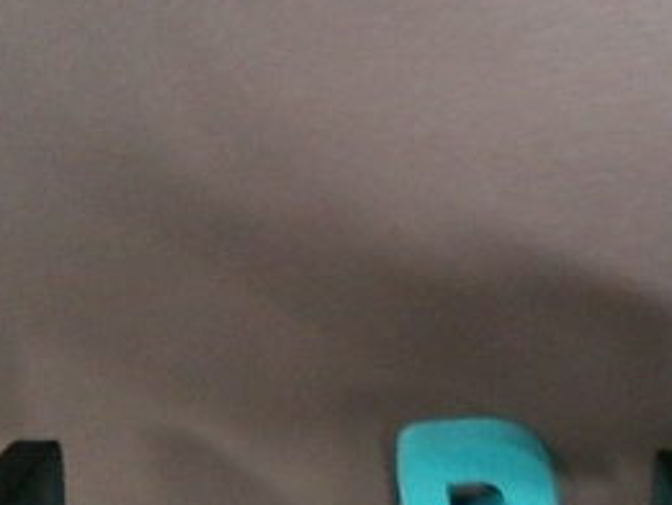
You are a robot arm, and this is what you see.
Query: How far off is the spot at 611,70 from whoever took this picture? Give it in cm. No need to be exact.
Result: About 14 cm.
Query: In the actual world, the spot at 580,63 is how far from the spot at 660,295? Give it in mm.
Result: Estimated: 40 mm.
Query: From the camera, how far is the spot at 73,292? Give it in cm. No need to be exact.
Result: About 17 cm from the camera.
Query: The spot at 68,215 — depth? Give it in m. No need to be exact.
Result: Its depth is about 0.16 m.
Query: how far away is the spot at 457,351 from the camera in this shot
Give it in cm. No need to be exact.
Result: Approximately 16 cm.
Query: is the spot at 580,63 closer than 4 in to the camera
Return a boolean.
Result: False
